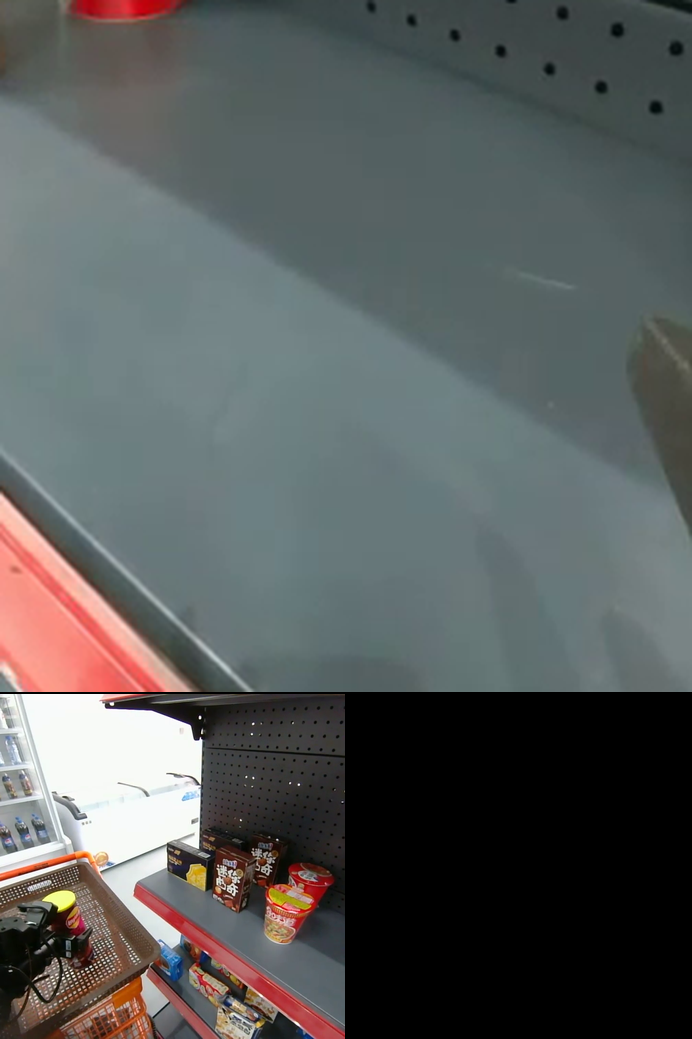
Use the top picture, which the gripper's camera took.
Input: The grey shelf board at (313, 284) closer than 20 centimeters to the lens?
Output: No
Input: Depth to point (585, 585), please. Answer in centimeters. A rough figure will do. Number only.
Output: 25
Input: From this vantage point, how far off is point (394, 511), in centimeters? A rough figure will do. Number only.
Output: 26
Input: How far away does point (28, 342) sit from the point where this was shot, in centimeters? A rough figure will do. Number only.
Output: 29
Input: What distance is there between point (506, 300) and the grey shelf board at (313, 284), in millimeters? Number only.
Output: 70
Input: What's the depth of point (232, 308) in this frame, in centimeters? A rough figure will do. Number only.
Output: 32
